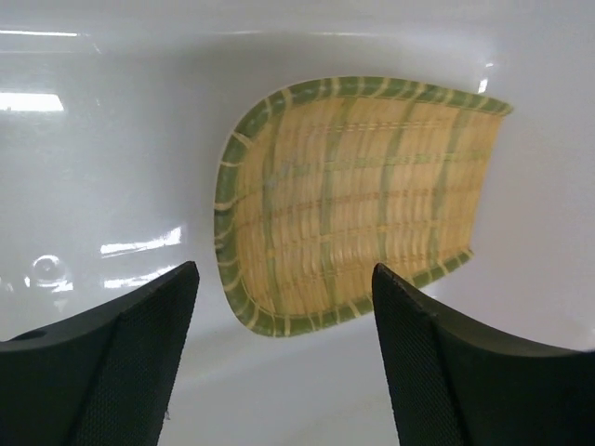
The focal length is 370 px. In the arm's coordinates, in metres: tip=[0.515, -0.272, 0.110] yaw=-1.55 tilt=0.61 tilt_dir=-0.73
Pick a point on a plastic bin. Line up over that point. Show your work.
Plastic bin: at (112, 139)
Spot straight below the gripper: (238, 213)
Gap right in the picture ≈ -0.055 m
Gap up in the picture ≈ 0.038 m
Picture right, in the arm's axes = (cos(yaw), sin(yaw)) = (cos(-1.55), sin(-1.55)) = (0.021, -1.000)
Picture up, in the arm's axes = (-sin(yaw), cos(yaw)) = (1.000, 0.021)
Move = gap right * picture right + gap up * picture up = -0.055 * (0.021, -1.000) + 0.038 * (1.000, 0.021) = (0.037, 0.056) m
Target = tip + move = (0.515, -0.272) + (0.037, 0.056) = (0.552, -0.216) m
Length of the move = sqrt(0.037^2 + 0.056^2) = 0.067 m
Lined up already (within 0.02 m)? 0.067 >= 0.02, so no
